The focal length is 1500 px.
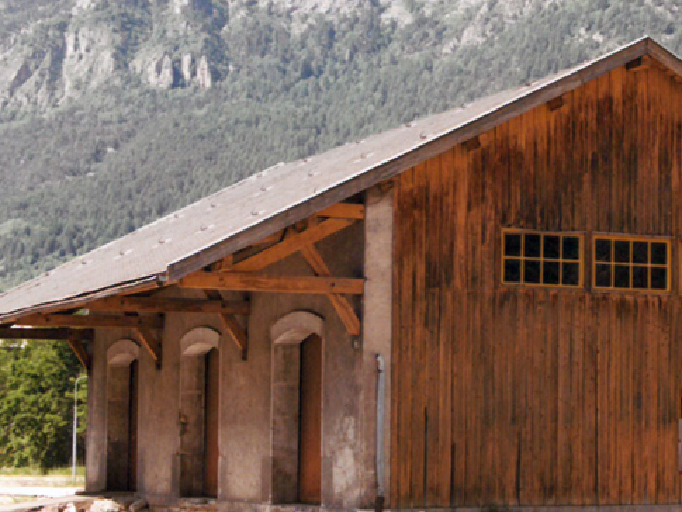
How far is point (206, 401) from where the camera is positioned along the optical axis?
80.4 ft

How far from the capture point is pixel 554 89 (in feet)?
67.0

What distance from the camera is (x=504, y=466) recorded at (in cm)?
2017

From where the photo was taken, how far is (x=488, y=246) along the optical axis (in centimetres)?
2037

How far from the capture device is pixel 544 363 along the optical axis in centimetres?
2050

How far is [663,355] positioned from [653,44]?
4.40 m

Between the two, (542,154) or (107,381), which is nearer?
(542,154)

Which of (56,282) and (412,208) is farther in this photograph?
(56,282)

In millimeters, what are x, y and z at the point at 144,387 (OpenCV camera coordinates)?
(-3433, 2297, 26648)

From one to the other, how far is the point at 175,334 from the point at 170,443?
179 cm

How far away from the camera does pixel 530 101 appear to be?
2029cm

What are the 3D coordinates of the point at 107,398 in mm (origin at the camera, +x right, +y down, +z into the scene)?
(-4431, 2714, 29057)

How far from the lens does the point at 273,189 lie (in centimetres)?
2491

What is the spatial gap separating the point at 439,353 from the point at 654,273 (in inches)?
141

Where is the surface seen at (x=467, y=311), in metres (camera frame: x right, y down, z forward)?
(1.70, 0.75, 20.13)

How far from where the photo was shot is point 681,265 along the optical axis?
69.7 ft

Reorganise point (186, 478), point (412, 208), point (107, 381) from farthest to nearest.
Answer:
point (107, 381) > point (186, 478) > point (412, 208)

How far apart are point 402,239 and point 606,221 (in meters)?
3.16

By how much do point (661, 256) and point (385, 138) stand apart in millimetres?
5735

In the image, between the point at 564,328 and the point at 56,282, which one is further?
the point at 56,282

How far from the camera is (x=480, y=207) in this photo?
20333mm

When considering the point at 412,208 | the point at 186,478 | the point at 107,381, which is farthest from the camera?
the point at 107,381

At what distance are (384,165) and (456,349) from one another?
2.69m
